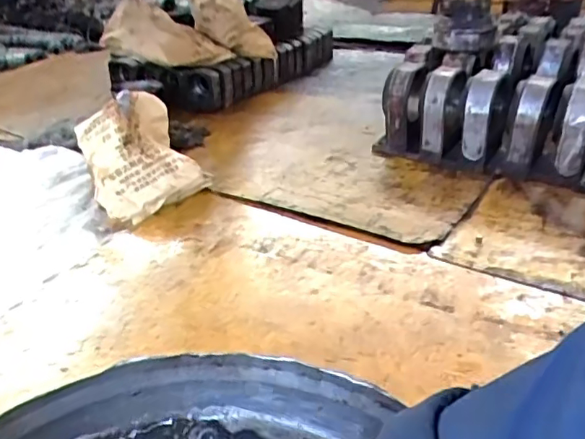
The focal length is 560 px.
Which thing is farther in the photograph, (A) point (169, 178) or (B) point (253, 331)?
(A) point (169, 178)

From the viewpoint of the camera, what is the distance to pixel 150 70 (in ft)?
8.191

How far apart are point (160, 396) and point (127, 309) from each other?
71.1 cm

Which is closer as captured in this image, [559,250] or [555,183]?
[559,250]

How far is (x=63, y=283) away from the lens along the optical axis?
1376 millimetres

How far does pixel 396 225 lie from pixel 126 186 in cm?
79.3

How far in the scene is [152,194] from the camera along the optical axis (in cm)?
160.6

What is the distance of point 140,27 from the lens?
2.229 metres

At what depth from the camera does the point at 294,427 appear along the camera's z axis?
0.629 metres

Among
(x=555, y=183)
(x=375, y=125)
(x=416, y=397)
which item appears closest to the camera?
(x=416, y=397)

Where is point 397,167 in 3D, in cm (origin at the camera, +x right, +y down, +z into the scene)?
(40.5, -20.2, 214.5)

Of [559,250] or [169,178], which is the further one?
[169,178]

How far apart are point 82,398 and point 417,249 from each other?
43.08 inches

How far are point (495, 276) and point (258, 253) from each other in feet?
2.008

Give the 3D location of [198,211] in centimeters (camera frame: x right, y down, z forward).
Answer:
(-28.3, -2.5, 168.4)

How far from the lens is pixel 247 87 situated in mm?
2604

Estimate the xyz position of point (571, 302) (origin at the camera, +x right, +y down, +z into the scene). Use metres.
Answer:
(0.654, 0.196, 1.305)

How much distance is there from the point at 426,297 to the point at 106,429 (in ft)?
2.892

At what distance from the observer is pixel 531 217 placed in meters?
1.703

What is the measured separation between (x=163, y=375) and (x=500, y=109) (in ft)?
6.260

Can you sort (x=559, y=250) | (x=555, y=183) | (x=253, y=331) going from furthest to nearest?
(x=555, y=183)
(x=559, y=250)
(x=253, y=331)

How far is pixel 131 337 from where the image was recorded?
1.177m

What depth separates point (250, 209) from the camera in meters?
1.788
